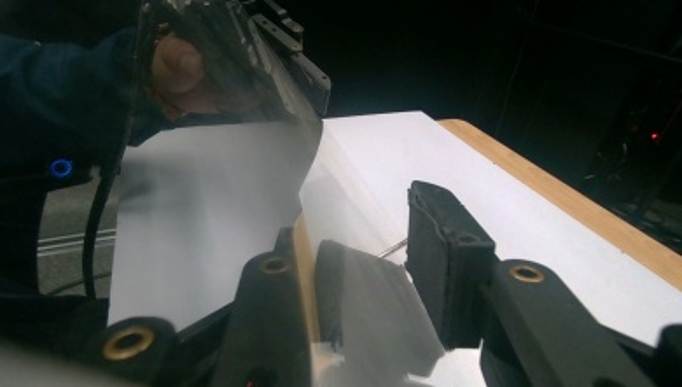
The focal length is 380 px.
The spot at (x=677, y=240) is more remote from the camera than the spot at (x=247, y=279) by 156.7 centimeters.
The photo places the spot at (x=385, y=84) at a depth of 124.0 centimeters.
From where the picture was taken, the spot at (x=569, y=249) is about 41.6 centimeters away.
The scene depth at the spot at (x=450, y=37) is 129.8 centimeters.
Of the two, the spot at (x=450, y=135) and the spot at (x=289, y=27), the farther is the spot at (x=450, y=135).
